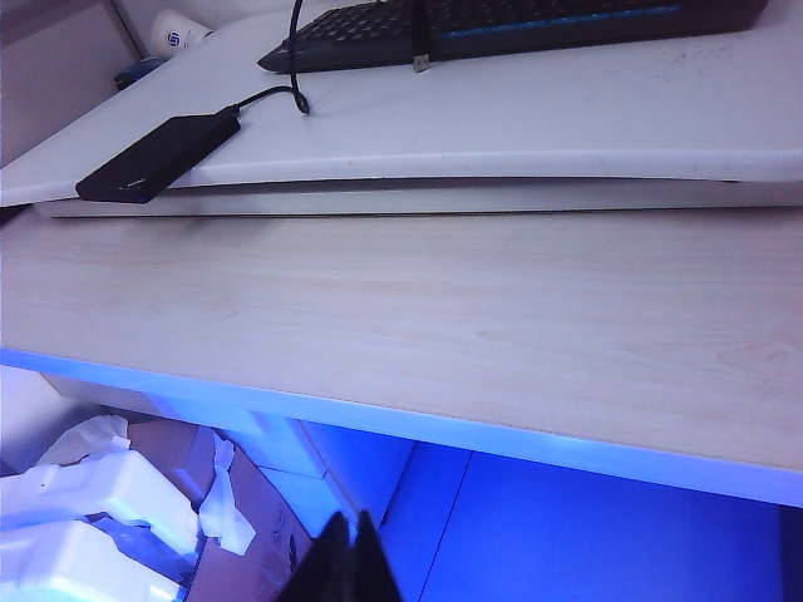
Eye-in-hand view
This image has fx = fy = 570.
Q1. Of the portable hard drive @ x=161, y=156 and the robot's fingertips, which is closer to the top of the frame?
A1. the portable hard drive @ x=161, y=156

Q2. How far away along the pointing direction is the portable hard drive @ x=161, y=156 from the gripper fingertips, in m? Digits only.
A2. 0.377

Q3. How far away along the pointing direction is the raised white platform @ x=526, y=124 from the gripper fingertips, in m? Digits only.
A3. 0.295

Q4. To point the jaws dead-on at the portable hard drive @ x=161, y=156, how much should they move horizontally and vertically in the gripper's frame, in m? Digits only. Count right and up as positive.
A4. -0.194, -0.058

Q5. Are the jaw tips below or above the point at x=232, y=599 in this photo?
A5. above

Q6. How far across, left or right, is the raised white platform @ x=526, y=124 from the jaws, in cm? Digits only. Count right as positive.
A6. 7.5

